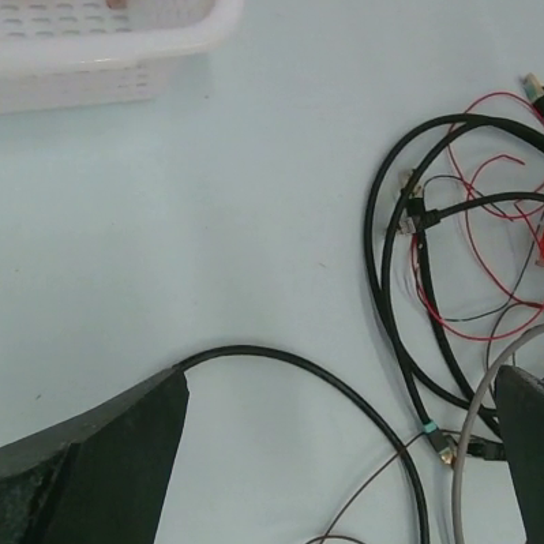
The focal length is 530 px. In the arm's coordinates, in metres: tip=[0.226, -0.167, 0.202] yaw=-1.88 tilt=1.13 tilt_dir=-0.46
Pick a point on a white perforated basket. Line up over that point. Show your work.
White perforated basket: at (38, 47)
Going straight down, the gripper lands at: (244, 413)
Offset right in the picture: about -0.111 m
Offset up in the picture: about 0.150 m
Picture right, in the arm's axes = (cos(yaw), sin(yaw)) = (cos(-1.88), sin(-1.88)) = (-0.304, -0.953)
Picture up, in the arm's axes = (-sin(yaw), cos(yaw)) = (0.953, -0.304)
Move = offset right * picture right + offset up * picture up = -0.111 * (-0.304, -0.953) + 0.150 * (0.953, -0.304) = (0.177, 0.060) m
Target = tip + move = (0.226, -0.167) + (0.177, 0.060) = (0.403, -0.107) m
Length of the move = sqrt(0.177^2 + 0.060^2) = 0.187 m
Lined up to begin with (within 0.02 m)? 0.187 >= 0.02, so no
